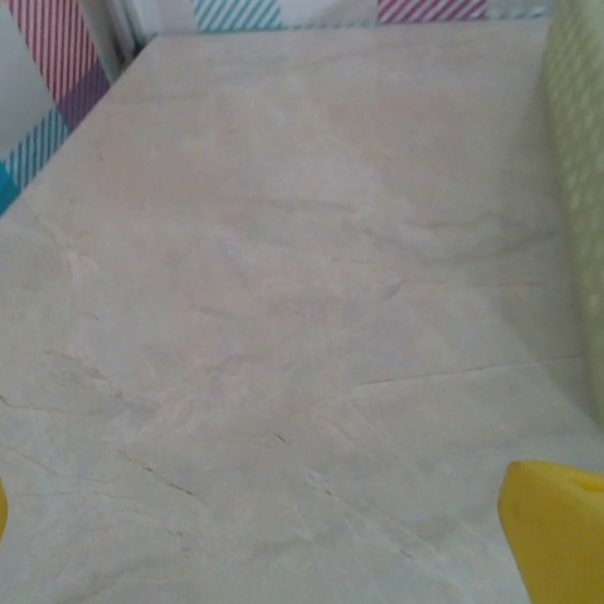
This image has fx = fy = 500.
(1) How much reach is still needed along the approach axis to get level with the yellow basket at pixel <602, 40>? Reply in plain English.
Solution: Looking down the gripper's axis, the fingertips are behind the yellow basket at pixel <602, 40> by 15.1 centimeters.
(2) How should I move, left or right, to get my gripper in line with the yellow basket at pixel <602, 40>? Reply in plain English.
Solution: To grasp the yellow basket at pixel <602, 40>, the jaws have to slide right.
